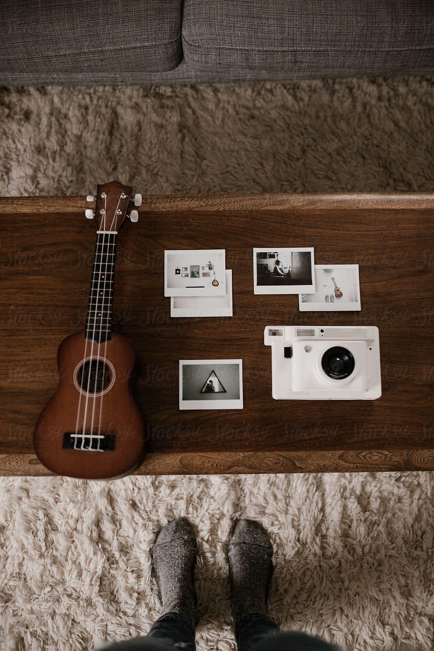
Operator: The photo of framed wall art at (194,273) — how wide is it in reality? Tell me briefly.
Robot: About 4.3 inches across.
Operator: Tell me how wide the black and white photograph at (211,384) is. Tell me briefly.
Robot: 4.3 inches wide.
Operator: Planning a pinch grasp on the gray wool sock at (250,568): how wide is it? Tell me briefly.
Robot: Just about 3.5 inches.
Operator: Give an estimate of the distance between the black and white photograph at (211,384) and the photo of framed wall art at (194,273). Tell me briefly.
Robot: roughly 8.0 inches
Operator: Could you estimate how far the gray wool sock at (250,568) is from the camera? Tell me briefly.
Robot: Depth: 39.9 inches.
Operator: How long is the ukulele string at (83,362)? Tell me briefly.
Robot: Probably 15.8 inches.
